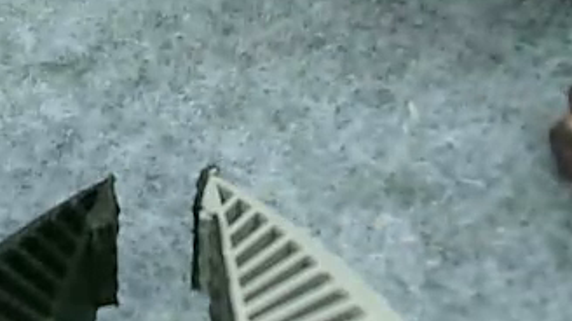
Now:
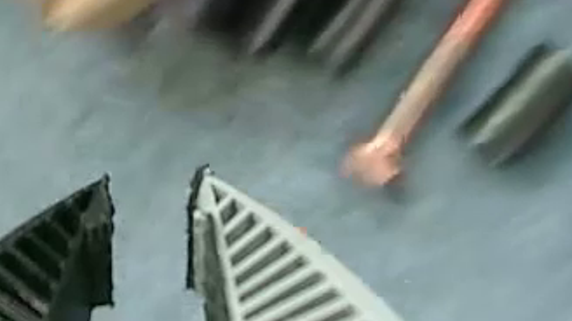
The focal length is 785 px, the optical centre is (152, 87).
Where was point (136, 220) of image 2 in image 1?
[142, 103]
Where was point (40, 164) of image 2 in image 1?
out of view
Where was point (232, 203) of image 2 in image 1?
on the gripper
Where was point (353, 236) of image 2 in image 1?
[516, 268]
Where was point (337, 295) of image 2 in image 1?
on the gripper
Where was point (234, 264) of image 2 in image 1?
on the gripper
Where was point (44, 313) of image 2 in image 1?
on the gripper
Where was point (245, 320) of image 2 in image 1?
on the gripper
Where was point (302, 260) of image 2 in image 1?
on the gripper
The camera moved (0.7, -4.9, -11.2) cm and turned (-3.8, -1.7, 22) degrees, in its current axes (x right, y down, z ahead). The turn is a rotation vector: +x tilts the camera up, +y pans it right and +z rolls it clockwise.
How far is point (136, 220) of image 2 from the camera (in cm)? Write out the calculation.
In image 1: (142, 103)
Lens distortion: small
Without the rotation = (142, 103) rotated by (3.8, 1.7, -22) degrees = (162, 50)
Parallax in y = 50 - 220 = -170 px
Pixels from centre = 50 - 87 = -37 px
Depth = (focal length * move down - pixels from centre * move ahead) / parallax = (785 * (-4.9) - (-37) * (-11.2)) / (-170) = (-3846.5 - 414.4) / (-170) = -4260.9 / (-170) = 25.1 cm
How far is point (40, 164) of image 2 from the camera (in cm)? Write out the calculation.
In image 1: out of view, so can't triangulate
Estimated depth ~ 25.6 cm
